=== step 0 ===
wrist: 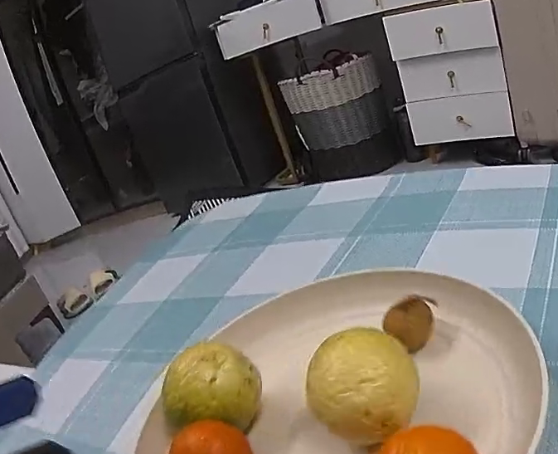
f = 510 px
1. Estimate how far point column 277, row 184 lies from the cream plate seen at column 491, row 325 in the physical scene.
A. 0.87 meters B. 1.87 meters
B.
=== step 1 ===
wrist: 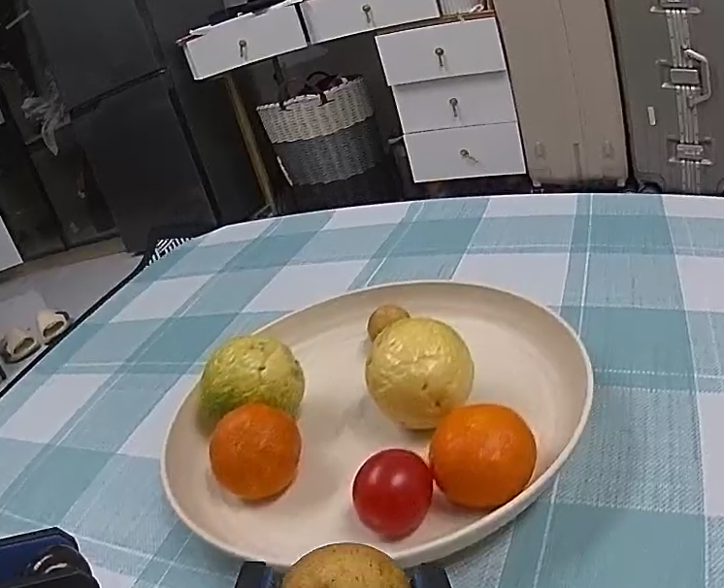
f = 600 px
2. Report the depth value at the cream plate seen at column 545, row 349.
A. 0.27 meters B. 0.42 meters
A.
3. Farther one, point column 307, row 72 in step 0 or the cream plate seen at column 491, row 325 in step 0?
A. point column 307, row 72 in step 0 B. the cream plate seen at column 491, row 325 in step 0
A.
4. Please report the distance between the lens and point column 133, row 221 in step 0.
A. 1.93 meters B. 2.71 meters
B.
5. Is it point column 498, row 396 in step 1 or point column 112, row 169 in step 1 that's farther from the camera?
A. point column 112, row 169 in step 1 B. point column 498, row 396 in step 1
A.
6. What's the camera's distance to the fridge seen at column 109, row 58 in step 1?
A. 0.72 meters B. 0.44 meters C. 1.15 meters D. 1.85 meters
D.
